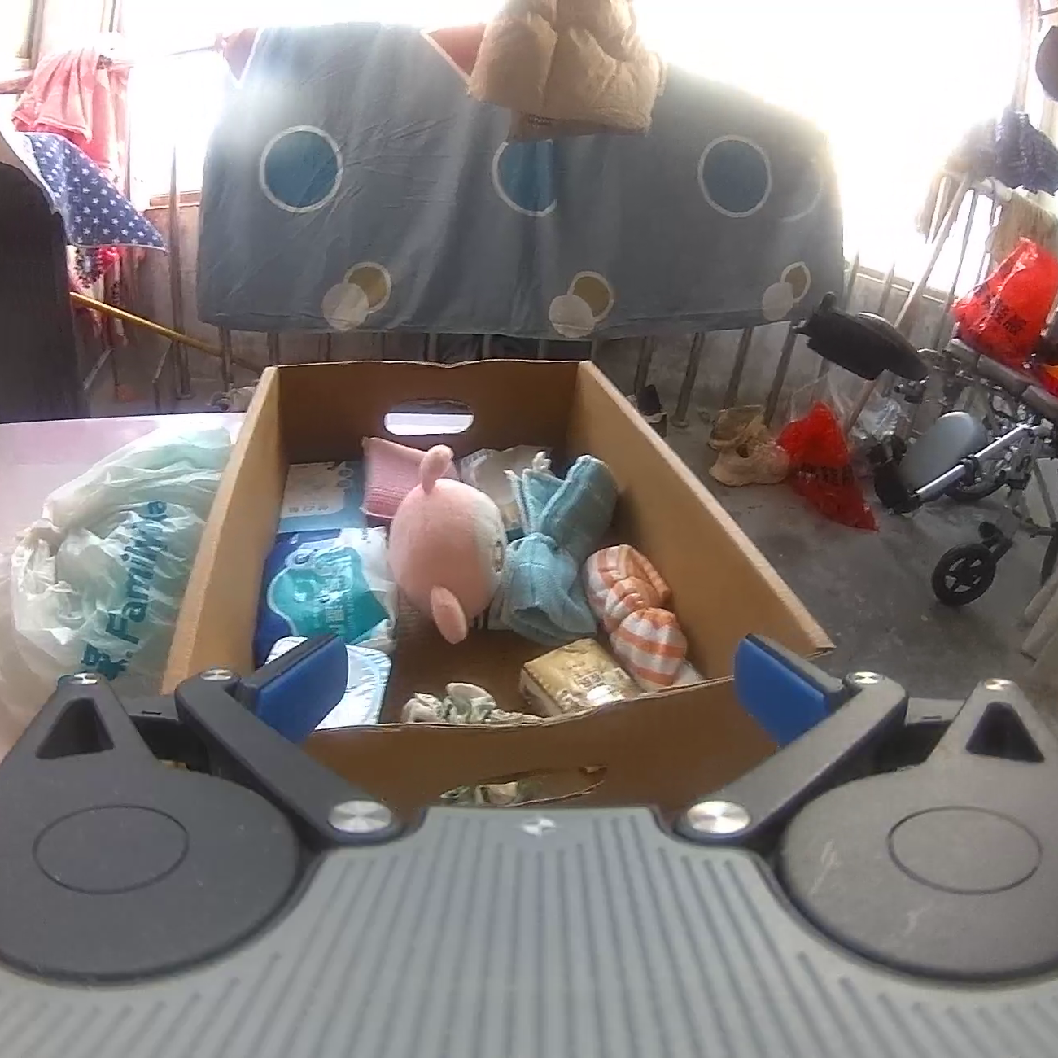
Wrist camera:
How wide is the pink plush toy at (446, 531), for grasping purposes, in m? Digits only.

0.081

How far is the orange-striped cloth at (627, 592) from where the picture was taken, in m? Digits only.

0.379

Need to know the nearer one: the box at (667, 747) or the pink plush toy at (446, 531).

box

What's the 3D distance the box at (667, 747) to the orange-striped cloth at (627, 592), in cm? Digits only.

14.0

